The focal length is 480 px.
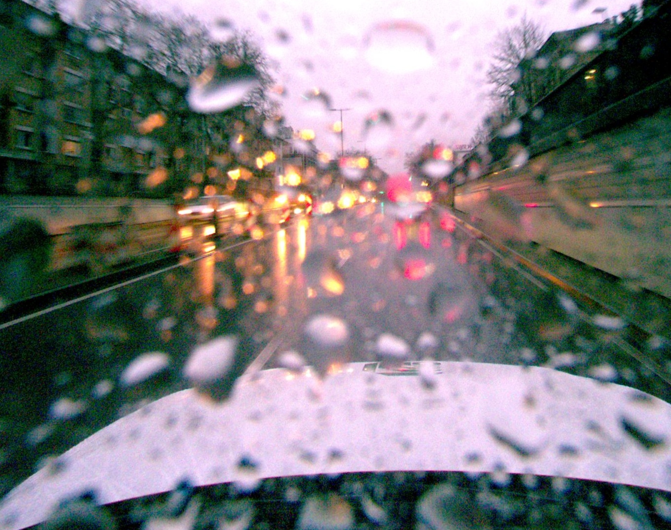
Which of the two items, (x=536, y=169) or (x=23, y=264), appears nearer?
(x=23, y=264)

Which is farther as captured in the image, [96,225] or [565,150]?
[96,225]

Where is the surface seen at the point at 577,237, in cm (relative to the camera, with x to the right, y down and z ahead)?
(403, -44, 754)

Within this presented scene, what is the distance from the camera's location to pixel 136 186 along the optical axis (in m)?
10.7

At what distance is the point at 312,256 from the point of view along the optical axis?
2518 cm

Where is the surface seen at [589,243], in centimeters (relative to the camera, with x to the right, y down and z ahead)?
(398, -32, 707)

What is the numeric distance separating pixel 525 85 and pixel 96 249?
3757 cm

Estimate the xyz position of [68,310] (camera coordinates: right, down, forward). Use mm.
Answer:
(-4413, 651, 8981)

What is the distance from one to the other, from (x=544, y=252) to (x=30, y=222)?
9351 mm

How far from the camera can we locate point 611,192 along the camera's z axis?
611 centimetres

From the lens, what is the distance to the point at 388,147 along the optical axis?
70.7 metres

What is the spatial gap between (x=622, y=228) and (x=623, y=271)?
1.85 ft

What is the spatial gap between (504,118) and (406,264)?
858 inches

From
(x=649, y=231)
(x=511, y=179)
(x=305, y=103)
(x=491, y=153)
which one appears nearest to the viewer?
(x=649, y=231)

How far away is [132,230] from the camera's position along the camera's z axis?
944 centimetres

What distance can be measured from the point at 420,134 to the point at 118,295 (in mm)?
65605

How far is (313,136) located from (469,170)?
322 inches

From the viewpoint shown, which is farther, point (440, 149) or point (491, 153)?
point (440, 149)

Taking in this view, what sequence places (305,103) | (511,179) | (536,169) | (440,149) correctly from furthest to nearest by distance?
1. (440,149)
2. (305,103)
3. (511,179)
4. (536,169)

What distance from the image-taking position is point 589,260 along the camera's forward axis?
713 cm

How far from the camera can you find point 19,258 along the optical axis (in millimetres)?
8742

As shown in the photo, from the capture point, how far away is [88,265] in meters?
9.06

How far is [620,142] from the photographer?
568 centimetres
